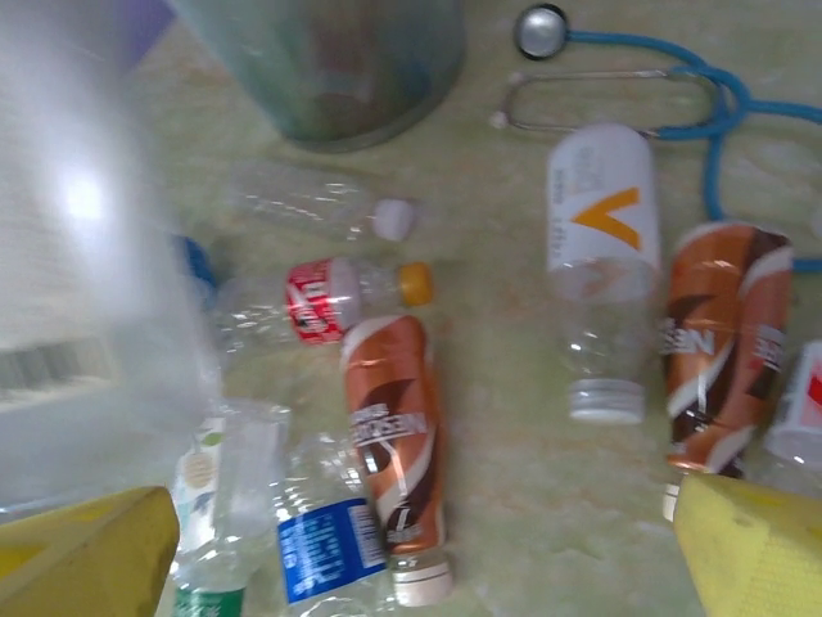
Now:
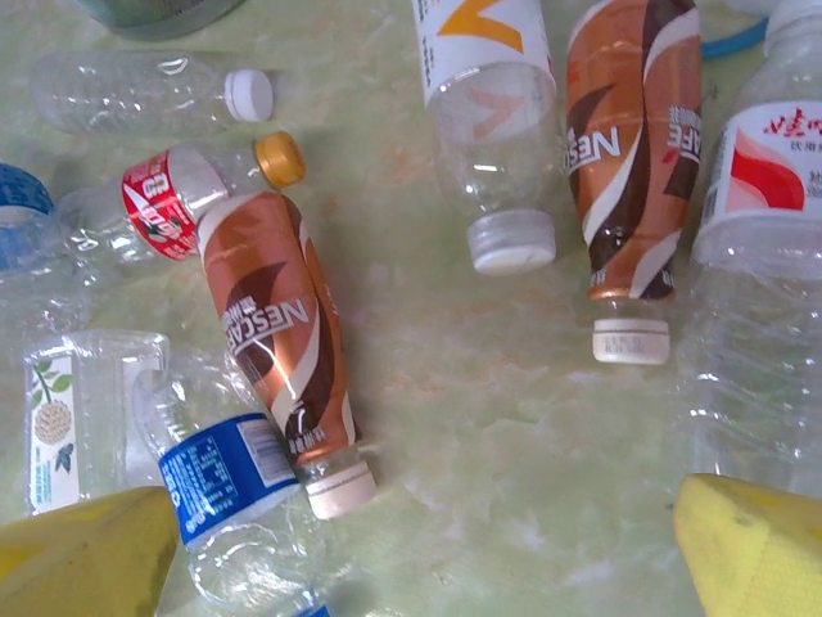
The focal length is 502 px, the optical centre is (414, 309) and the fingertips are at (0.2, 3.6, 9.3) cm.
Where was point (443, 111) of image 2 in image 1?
[564, 281]
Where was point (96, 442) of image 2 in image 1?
[229, 495]
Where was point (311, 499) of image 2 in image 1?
[397, 585]
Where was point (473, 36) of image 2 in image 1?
[600, 231]
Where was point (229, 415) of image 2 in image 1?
[344, 497]
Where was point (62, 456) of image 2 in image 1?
[201, 501]
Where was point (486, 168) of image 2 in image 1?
[593, 335]
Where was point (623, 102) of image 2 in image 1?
[720, 312]
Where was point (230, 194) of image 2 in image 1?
[366, 303]
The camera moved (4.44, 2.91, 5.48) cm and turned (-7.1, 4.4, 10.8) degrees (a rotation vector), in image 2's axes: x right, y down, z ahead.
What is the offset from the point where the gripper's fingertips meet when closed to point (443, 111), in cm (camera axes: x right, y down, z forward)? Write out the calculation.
Match in image 1: (564, 281)
Lens distortion: small
With the camera's turn undone = (564, 281) rotated by (7.1, -4.4, -10.8) degrees = (512, 195)
Parallax in y = 195 - 111 = 84 px
Pixels from centre = 195 - 309 = -114 px
Depth = (focal length * move down - pixels from centre * move ahead) / parallax = (502 * 2.91 - (-114) * 5.48) / 84 = (1460.82 - (-624.72)) / 84 = 2085.54 / 84 = 24.8 cm
Right of the camera = (x - centre x) * depth / focal length = (443 - 414) * 24.8 / 502 = 1.4 cm
Down from the camera = (y - centre y) * depth / focal length = (111 - 309) * 24.8 / 502 = -9.8 cm
Offset = (right, down, depth) - fingertips = (1.4, -9.8, 24.8) - (0.2, 3.6, 9.3) = (1.2, -13.4, 15.5) cm
Between the fingers? no
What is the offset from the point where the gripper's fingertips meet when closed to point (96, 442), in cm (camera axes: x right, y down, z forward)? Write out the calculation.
Match in image 1: (229, 495)
Lens distortion: small
With the camera's turn undone = (229, 495) rotated by (7.1, -4.4, -10.8) degrees = (225, 466)
Parallax in x = 225 - 96 = 129 px
Pixels from centre = 225 - 414 = -189 px
Depth = (focal length * move right - pixels from centre * move ahead) / parallax = (502 * 4.44 - (-189) * 5.48) / 129 = (2228.88 - (-1035.72)) / 129 = 3264.6 / 129 = 25.3 cm
Right of the camera ~ -16.2 cm
Down from the camera ~ 6.8 cm
Offset = (right, down, depth) - fingertips = (-16.2, 6.8, 25.3) - (0.2, 3.6, 9.3) = (-16.4, 3.2, 16.0) cm
Between the fingers? no
